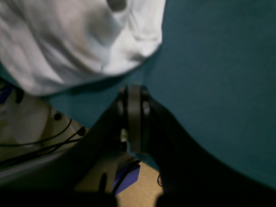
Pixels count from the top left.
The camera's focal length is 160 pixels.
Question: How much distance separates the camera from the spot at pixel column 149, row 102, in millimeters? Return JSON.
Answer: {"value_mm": 94}

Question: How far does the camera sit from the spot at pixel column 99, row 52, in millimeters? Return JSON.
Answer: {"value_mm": 157}

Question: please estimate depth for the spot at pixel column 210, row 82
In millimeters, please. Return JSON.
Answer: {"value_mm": 122}

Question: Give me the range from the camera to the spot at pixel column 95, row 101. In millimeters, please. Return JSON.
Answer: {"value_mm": 186}

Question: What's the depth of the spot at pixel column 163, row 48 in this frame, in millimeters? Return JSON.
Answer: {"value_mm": 141}

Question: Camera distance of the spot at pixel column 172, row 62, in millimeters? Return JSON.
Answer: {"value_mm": 137}

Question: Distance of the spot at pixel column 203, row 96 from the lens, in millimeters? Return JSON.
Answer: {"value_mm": 125}

